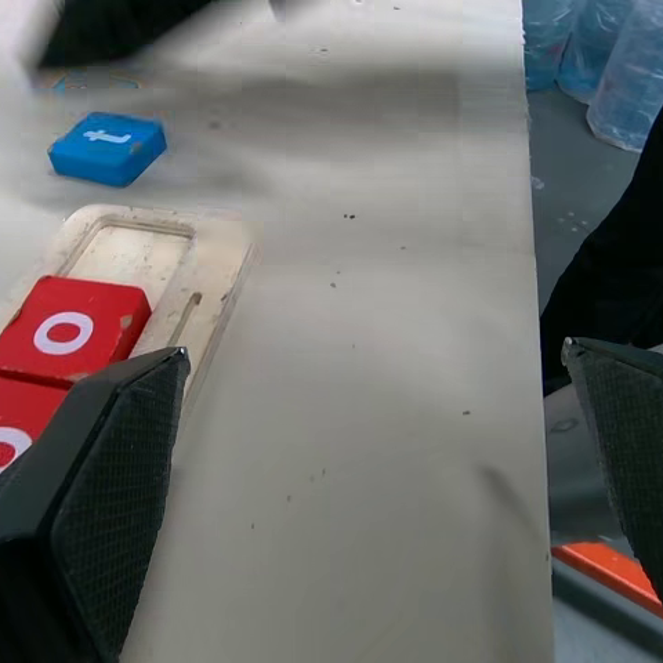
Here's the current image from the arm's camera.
[request] The red block at (73, 325) to the blue tile at (107, 148), how far? (in mm) A rough figure will do. Format: JSON
[reply] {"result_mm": 83}
[request] What's the depth of the blue tile at (107, 148) in this frame? (in mm) A rough figure will do. Format: JSON
[reply] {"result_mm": 190}
[request] With the gripper opened to 52 millimeters, will the blue tile at (107, 148) fit between the fingers? Format: JSON
[reply] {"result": true}
